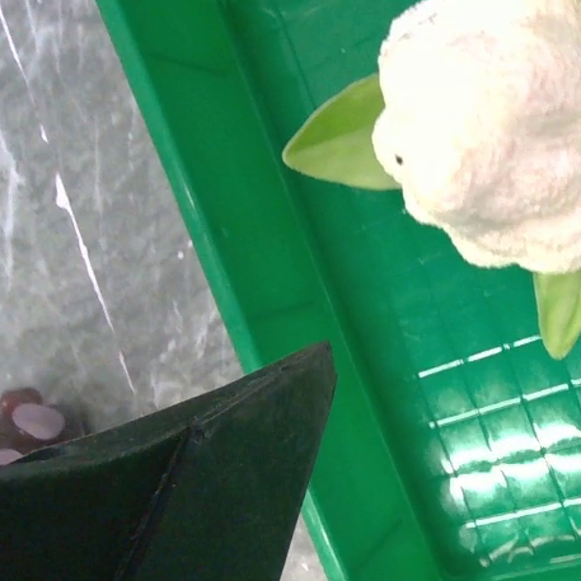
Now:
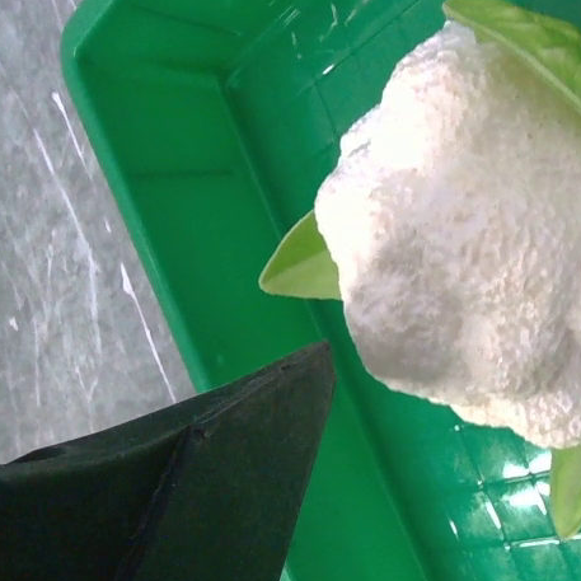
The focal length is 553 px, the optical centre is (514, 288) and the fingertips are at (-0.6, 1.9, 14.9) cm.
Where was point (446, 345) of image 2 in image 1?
[500, 164]
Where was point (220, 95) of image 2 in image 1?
[216, 5]
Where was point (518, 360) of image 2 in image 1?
[557, 174]
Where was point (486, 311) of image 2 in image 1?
[539, 132]
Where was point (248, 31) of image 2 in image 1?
out of view
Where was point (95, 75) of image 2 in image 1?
out of view
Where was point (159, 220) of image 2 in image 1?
[171, 100]
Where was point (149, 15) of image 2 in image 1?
out of view
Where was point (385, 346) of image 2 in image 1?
[447, 168]
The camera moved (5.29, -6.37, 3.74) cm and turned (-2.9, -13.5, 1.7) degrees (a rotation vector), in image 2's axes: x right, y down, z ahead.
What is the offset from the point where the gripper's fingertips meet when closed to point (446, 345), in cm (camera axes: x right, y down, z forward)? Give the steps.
Match in image 1: (500, 164)
Lens distortion: small
Corrected for the turn = (500, 164) rotated by (2.9, 13.5, -1.7) degrees = (628, 130)
Disparity in y = 130 - 345 = -215 px
Pixels from centre = 130 - 288 = -158 px
Depth = (focal length · move down - pixels from centre · move ahead) / disparity = (553 · (-6.37) - (-158) · 3.74) / (-215) = (-3522.61 - (-590.92)) / (-215) = -2931.69 / (-215) = 13.6 cm
Right of the camera = (x - centre x) · depth / focal length = (446 - 514) · 13.6 / 553 = -1.7 cm
Down from the camera = (y - centre y) · depth / focal length = (345 - 288) · 13.6 / 553 = 1.4 cm
From the fingertips = (right, down, depth) - fingertips = (-1.7, 1.4, 13.6) - (-0.6, 1.9, 14.9) = (-1.1, -0.5, -1.3) cm
Between the fingers? maybe
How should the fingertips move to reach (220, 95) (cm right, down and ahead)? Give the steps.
Match in image 1: (216, 5)
Lens distortion: small
Corrected for the turn = (216, 5) rotated by (2.9, 13.5, -1.7) degrees = (355, 4)
Disparity in x = 355 - 220 = 135 px
Pixels from centre = 355 - 514 = -159 px
Depth = (focal length · move right - pixels from centre · move ahead) / disparity = (553 · 5.29 - (-159) · 3.74) / 135 = (2925.37 - (-594.66)) / 135 = 3520.03 / 135 = 26.1 cm
Right of the camera ≈ -14.0 cm
Down from the camera ≈ -9.2 cm
From the fingertips = (right, down, depth) - fingertips = (-14.0, -9.2, 26.1) - (-0.6, 1.9, 14.9) = (-13.4, -11.1, 11.2) cm
Between the fingers? no
